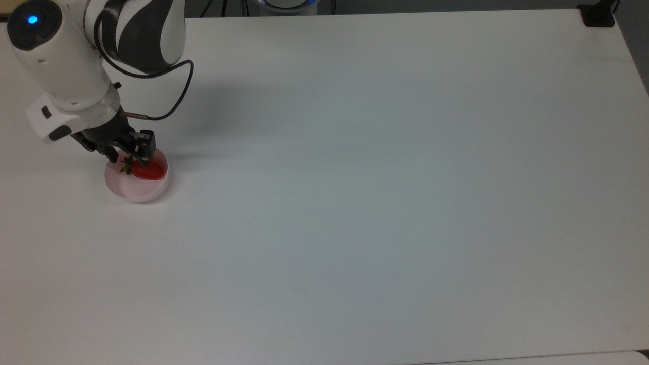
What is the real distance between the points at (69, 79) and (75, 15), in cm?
8.1
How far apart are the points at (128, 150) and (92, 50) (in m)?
0.220
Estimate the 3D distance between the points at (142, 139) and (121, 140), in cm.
3.5
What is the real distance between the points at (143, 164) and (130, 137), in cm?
9.6
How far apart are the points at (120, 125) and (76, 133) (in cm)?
10.4
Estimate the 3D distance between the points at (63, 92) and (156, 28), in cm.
15.1
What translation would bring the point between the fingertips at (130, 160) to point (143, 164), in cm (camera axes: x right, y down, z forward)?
3.2, 0.8, -1.6
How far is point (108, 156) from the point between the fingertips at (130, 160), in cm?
4.0
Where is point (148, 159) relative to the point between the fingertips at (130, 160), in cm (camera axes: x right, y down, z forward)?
4.1, 0.0, -1.8
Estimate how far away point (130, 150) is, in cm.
79.4
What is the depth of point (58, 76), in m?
0.579
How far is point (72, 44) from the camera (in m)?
0.567
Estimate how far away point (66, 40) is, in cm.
55.7
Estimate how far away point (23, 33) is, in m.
0.542
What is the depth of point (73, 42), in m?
0.568
